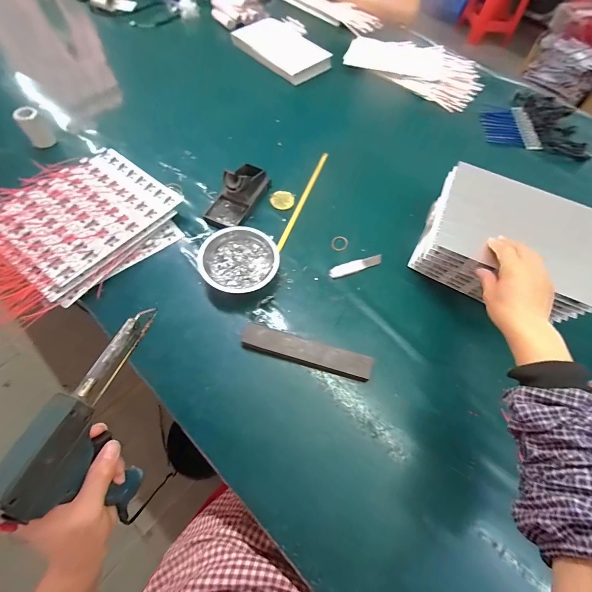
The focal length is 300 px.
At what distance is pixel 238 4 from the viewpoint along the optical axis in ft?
2.899

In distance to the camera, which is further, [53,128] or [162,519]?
[162,519]

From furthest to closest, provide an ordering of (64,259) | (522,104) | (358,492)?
(522,104)
(64,259)
(358,492)

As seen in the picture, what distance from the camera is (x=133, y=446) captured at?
1.031m

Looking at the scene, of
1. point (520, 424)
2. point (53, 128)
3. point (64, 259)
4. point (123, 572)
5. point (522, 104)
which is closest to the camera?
point (520, 424)

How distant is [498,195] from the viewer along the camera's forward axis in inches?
19.73

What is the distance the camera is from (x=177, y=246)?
55.6cm

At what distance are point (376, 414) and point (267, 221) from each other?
0.396 m

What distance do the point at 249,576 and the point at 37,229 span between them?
1.983 ft

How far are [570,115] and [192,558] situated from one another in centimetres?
122.4

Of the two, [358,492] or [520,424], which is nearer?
[520,424]

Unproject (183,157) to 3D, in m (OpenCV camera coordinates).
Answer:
(-0.243, -0.301, 0.651)

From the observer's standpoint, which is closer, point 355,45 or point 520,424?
point 520,424

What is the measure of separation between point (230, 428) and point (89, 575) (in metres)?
0.182

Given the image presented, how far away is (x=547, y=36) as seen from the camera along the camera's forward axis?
1.666 m

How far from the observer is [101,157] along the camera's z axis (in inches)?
22.91

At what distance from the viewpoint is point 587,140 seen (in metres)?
0.737

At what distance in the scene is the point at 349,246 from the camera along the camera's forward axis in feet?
1.869

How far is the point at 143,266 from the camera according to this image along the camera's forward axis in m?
0.524

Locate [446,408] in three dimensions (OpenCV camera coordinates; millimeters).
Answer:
(230, 171, 455)

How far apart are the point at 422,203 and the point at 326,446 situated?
501mm

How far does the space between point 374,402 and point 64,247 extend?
54.9 cm

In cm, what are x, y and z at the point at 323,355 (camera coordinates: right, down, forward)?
(4.2, 8.9, 45.4)
